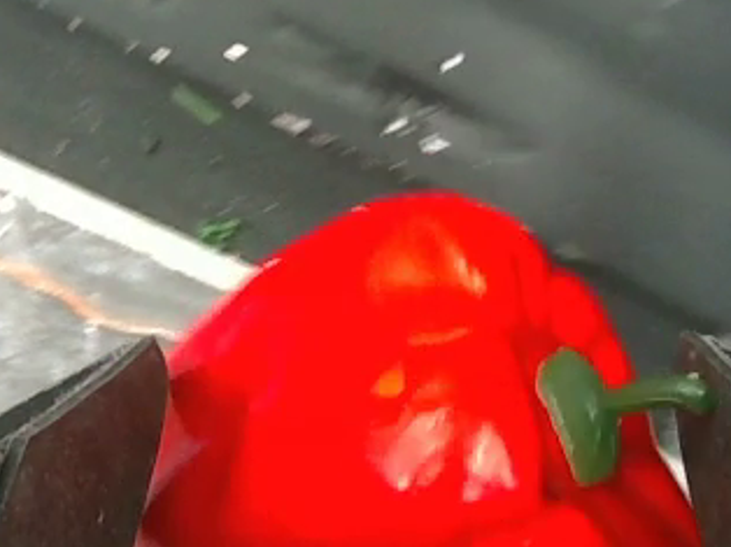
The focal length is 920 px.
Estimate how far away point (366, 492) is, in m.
0.117
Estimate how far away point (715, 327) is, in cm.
18.4
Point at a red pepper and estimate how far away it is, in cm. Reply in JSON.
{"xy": [408, 496], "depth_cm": 11.6}
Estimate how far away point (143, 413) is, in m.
0.133
